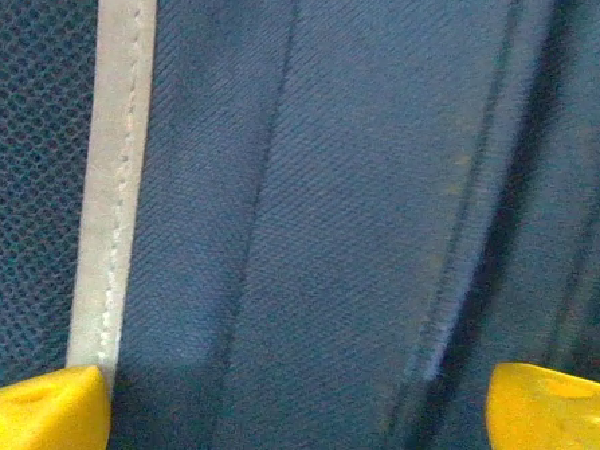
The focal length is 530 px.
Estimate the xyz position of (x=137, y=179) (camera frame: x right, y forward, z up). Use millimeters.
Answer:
(-27, 88, 8)

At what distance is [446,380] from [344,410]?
0.02 metres

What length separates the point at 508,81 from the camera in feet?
0.28

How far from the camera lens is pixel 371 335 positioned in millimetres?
96

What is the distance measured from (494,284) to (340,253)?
0.03 m

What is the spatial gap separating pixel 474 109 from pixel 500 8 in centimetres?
1.6

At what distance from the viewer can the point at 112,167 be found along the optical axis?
87 millimetres

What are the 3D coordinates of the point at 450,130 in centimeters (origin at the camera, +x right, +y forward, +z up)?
(2.5, 8.8, 1.6)

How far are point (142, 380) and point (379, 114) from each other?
0.06 metres

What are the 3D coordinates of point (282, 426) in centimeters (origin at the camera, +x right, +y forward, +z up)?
(-0.3, 10.0, -3.7)

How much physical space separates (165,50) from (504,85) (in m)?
0.06

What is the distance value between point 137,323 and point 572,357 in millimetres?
81

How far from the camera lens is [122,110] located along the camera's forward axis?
0.09 metres

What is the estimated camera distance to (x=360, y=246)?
3.63 inches

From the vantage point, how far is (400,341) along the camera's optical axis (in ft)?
0.32

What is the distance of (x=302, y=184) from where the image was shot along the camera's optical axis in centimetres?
8.9

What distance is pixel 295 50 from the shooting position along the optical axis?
8.5 centimetres

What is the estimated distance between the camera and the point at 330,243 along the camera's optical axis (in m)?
0.09
